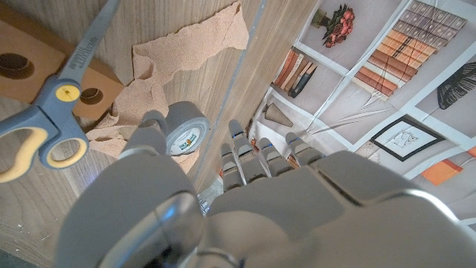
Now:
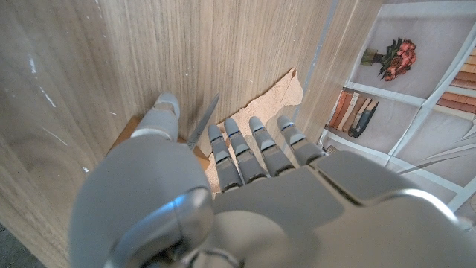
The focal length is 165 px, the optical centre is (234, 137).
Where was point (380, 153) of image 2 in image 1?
[308, 114]
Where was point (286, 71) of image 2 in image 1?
[229, 3]
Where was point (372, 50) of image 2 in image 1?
[322, 11]
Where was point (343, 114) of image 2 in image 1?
[288, 74]
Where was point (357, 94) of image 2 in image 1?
[302, 56]
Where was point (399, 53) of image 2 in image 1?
[341, 21]
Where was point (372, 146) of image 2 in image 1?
[303, 107]
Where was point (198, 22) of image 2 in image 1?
out of view
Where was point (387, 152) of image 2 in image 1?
[313, 114]
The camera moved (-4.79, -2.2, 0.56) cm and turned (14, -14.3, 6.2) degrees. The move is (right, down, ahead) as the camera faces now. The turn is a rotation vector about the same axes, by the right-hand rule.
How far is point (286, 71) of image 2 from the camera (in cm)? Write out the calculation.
Same point in image 1: (229, 3)
Lens distortion: small, but non-square pixels can throw off triangulation
Depth ≈ 30.5 cm
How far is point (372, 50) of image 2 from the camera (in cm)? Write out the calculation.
Same point in image 1: (322, 11)
Lens distortion: small, but non-square pixels can throw off triangulation
Depth ≈ 47.0 cm
